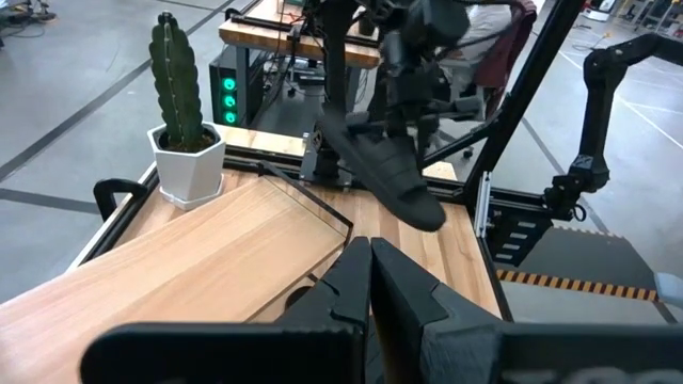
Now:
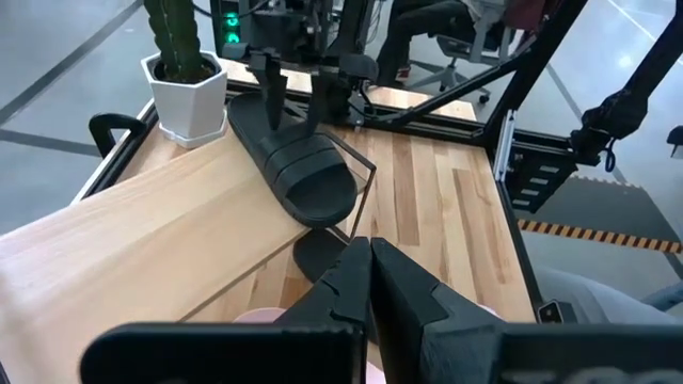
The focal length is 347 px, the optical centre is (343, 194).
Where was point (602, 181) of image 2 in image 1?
[585, 232]
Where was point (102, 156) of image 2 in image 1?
[103, 217]
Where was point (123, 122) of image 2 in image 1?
[125, 186]
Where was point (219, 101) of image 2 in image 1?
[217, 167]
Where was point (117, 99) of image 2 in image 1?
[116, 157]
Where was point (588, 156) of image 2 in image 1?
[562, 212]
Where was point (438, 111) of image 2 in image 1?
[422, 172]
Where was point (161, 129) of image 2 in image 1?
[161, 192]
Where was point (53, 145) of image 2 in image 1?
[48, 202]
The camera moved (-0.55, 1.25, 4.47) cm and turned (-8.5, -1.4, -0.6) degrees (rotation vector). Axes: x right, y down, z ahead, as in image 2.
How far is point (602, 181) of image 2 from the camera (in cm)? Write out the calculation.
Match in image 1: (585, 232)
Lens distortion: small
With the camera's turn undone = (585, 232) rotated by (8.5, 1.4, 0.6) degrees = (596, 183)
Parallax in x = 596 − 602 = -6 px, too small to triangulate
Estimated depth ≈ 219.4 cm
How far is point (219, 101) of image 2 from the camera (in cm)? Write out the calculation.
Match in image 1: (217, 167)
Lens distortion: small
With the camera's turn undone = (217, 167) rotated by (8.5, 1.4, 0.6) degrees = (224, 113)
Parallax in y = 113 − 101 = 12 px
Pixels from centre = 113 − 194 = -81 px
Depth = (focal length × move down − pixels from centre × move ahead) ÷ parallax = (347 × 1.25 − (-81) × 4.47) ÷ 12 = (433.75 − (-362.07)) ÷ 12 = 795.82 ÷ 12 = 66.3 cm
